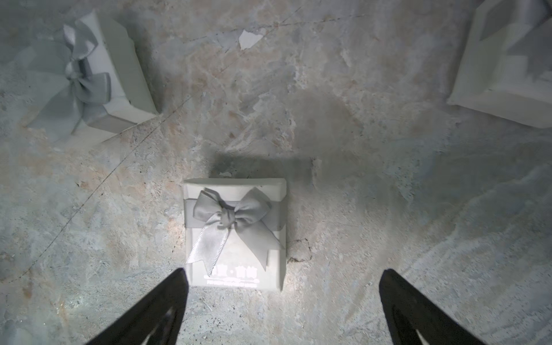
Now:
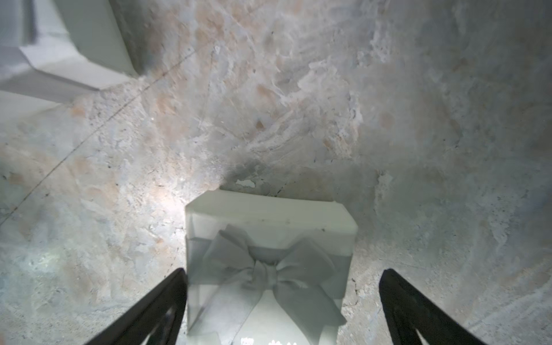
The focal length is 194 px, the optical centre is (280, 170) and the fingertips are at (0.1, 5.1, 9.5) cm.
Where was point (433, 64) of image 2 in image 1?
[335, 86]
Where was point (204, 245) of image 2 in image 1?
[193, 201]
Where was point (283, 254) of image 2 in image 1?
[239, 202]
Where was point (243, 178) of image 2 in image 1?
[223, 171]
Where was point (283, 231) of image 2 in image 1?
[238, 189]
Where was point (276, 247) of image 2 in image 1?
[235, 200]
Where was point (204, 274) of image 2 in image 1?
[194, 220]
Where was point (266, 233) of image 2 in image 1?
[228, 191]
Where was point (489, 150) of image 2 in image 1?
[384, 135]
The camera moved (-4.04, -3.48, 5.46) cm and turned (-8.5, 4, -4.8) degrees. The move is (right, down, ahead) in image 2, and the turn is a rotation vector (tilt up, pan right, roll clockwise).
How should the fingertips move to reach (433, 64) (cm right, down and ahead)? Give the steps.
Match in image 1: (335, 86)
Lens distortion: small
Without the rotation = (335, 86) rotated by (8.5, -4, 4.8) degrees = (333, 56)
Disparity in x = 333 - 433 = -100 px
Pixels from centre = 333 - 280 = 53 px
Depth = (focal length * move right - pixels from centre * move ahead) / disparity = (194 * (-4.04) - 53 * 5.46) / (-100) = (-783.76 - 289.38) / (-100) = -1073.14 / (-100) = 10.7 cm
Right of the camera ≈ 8.4 cm
Down from the camera ≈ -5.5 cm
Offset = (right, down, depth) - fingertips = (8.4, -5.5, 10.7) - (0.1, 5.1, 9.5) = (8.3, -10.6, 1.2) cm
If I closed now, would that point be between the fingertips? no
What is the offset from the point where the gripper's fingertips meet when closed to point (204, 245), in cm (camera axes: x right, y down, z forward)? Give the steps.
Match in image 1: (193, 201)
Lens distortion: small
Without the rotation = (193, 201) rotated by (8.5, -4, 4.8) degrees = (176, 164)
Disparity in y = 164 - 245 = -81 px
Pixels from centre = 164 - 170 = -6 px
Depth = (focal length * move down - pixels from centre * move ahead) / disparity = (194 * (-3.48) - (-6) * 5.46) / (-81) = (-675.12 - (-32.76)) / (-81) = -642.36 / (-81) = 7.9 cm
Right of the camera ≈ -3.1 cm
Down from the camera ≈ 2.8 cm
Offset = (right, down, depth) - fingertips = (-3.1, 2.8, 7.9) - (0.1, 5.1, 9.5) = (-3.2, -2.3, -1.6) cm
If I closed now, would that point be between the fingertips? no
